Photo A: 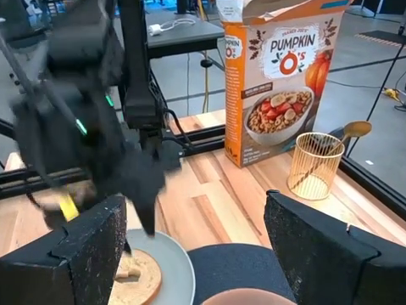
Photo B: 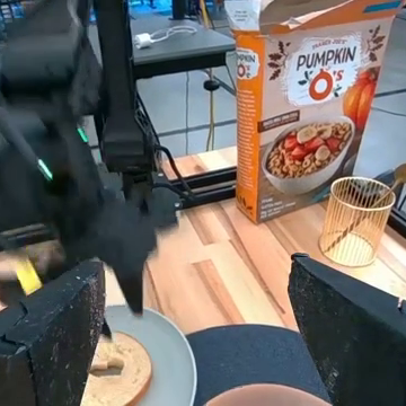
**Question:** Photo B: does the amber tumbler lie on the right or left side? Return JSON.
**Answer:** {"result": "right"}

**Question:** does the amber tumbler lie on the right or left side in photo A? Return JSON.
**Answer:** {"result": "right"}

